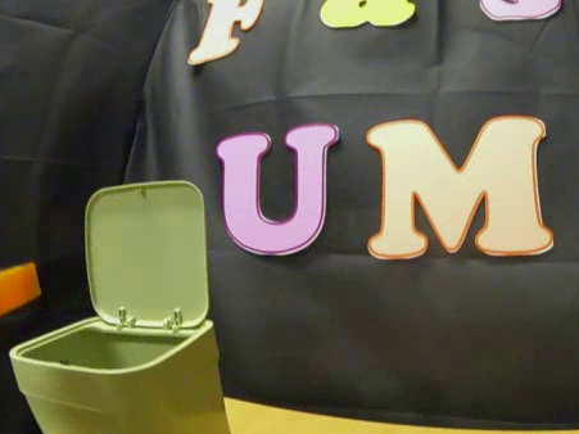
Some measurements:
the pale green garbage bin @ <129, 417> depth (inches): 13
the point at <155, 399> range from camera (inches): 13
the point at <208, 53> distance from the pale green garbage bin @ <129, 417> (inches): 42
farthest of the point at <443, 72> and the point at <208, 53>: point at <208, 53>
